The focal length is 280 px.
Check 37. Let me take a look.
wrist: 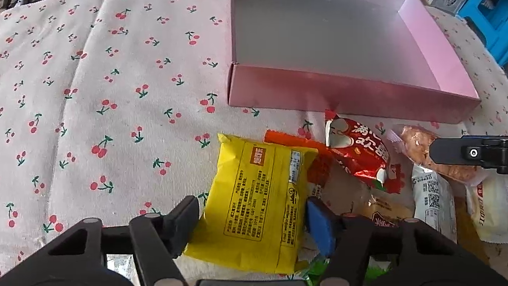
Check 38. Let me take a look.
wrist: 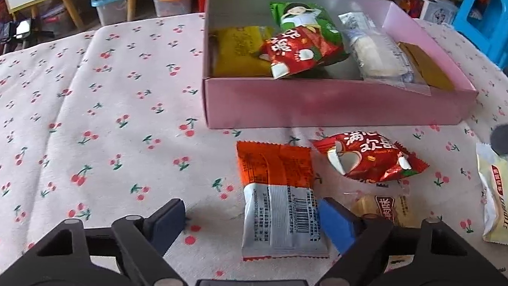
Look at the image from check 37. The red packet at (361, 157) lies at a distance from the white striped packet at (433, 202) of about 6.2 cm.
